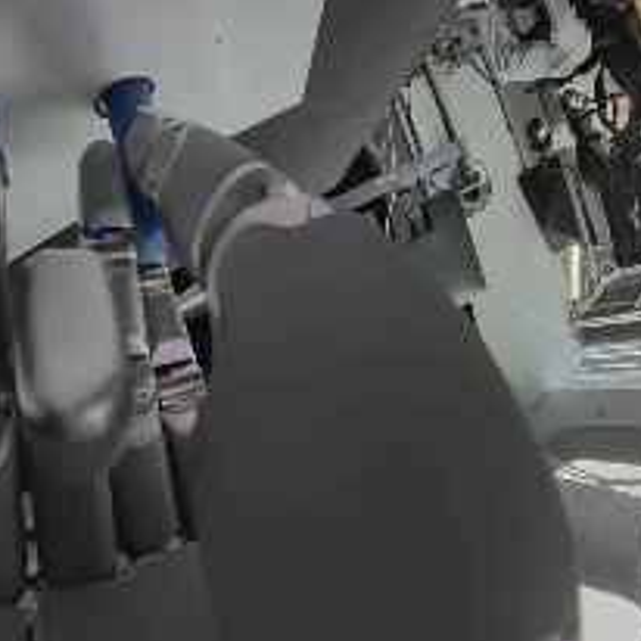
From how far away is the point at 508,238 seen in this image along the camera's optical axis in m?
3.337

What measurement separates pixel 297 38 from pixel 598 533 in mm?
479

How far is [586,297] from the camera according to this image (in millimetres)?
3514

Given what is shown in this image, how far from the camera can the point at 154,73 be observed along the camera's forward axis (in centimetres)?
12.7

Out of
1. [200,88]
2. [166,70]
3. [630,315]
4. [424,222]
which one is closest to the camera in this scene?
[166,70]

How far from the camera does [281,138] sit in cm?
29.6

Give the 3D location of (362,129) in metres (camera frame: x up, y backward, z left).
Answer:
(0.146, -0.387, -0.043)

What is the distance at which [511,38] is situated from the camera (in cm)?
220.9

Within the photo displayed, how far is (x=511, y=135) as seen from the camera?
319.3 centimetres

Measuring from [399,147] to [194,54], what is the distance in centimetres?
161.4

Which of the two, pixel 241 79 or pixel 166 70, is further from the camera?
pixel 241 79

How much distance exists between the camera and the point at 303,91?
0.236 m

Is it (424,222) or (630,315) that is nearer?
(424,222)

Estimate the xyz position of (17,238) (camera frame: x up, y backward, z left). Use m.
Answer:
(0.035, -0.184, 0.162)

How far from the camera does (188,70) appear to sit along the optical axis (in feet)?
0.457

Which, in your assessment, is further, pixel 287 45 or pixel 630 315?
pixel 630 315

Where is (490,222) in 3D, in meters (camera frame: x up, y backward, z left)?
(0.622, -3.286, -1.402)

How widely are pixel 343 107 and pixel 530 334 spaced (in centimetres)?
371.2

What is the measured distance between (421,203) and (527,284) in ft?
7.674

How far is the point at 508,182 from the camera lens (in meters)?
3.261

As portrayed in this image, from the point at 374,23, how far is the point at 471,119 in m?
3.368

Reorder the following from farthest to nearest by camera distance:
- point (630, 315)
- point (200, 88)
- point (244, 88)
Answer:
1. point (630, 315)
2. point (244, 88)
3. point (200, 88)

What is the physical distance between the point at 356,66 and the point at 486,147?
338.4 centimetres
